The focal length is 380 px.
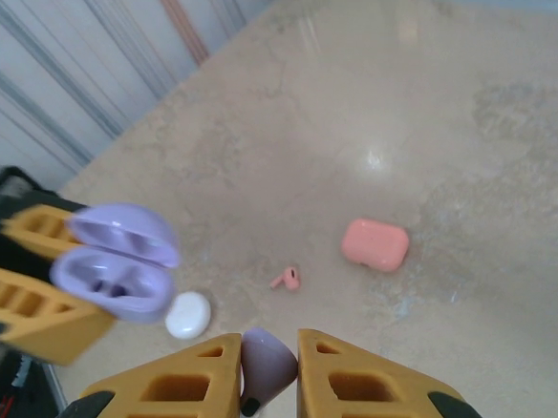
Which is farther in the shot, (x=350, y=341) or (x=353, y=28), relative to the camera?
(x=353, y=28)

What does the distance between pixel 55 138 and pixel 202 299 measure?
455mm

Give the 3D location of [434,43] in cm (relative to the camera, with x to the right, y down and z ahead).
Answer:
(20.5, -21.9, 50.2)

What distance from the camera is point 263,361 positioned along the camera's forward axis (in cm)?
8.8

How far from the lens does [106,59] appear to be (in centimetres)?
63.8

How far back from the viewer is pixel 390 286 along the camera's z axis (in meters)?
0.345

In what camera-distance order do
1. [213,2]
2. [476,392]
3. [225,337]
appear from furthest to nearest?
1. [213,2]
2. [476,392]
3. [225,337]

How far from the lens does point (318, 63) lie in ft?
1.852

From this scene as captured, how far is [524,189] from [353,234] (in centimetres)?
16.2

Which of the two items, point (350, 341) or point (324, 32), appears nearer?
point (350, 341)

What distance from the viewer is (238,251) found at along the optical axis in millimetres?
424

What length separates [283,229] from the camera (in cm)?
42.1

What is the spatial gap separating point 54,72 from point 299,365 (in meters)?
0.683

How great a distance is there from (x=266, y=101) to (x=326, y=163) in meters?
0.166

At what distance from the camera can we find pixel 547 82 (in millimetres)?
410

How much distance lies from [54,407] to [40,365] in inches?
2.19

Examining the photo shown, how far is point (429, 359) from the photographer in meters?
0.302

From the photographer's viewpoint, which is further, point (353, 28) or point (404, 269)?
point (353, 28)

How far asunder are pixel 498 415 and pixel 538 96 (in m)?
0.320

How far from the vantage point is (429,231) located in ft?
1.186

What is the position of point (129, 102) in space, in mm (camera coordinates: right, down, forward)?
(-280, -199, 696)

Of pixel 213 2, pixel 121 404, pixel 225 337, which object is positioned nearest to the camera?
pixel 121 404

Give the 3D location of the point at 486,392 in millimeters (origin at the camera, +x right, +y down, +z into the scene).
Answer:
(153, 136, 278)
